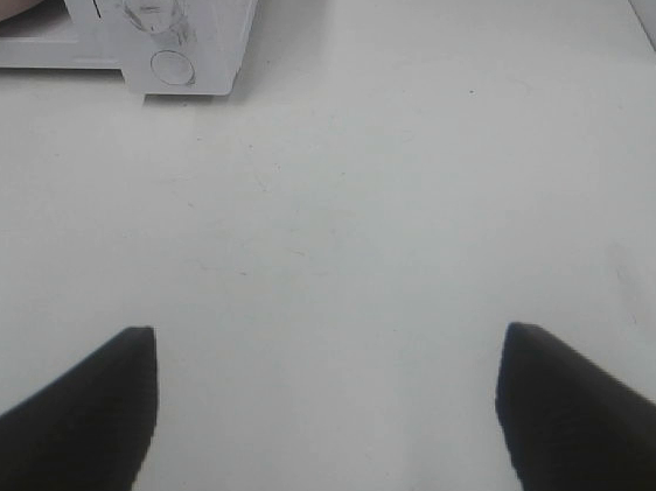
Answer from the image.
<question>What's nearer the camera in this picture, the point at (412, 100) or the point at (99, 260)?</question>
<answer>the point at (99, 260)</answer>
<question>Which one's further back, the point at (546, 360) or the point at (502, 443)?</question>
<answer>the point at (502, 443)</answer>
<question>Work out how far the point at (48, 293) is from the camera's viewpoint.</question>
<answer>41.7 cm</answer>
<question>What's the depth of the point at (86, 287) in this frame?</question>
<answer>41.9 cm</answer>
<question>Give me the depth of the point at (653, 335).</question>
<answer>38.4 cm</answer>
